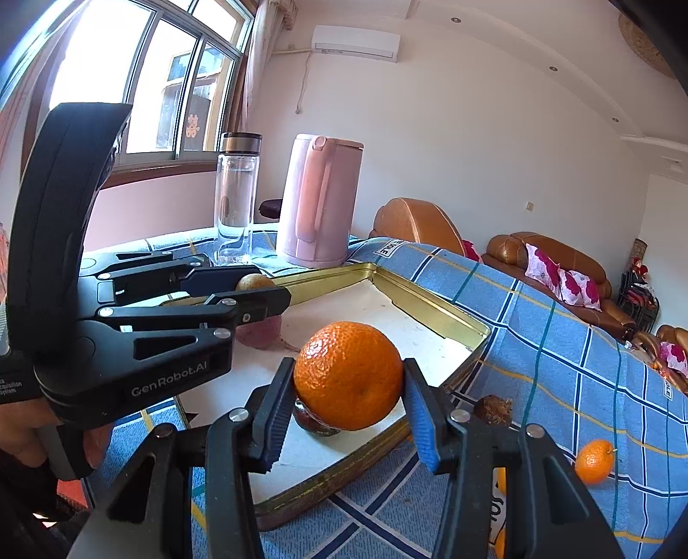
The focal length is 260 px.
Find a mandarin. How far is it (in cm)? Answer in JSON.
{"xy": [349, 375], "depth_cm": 9.5}
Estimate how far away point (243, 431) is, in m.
0.069
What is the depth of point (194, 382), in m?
0.079
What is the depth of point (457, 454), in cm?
6.1
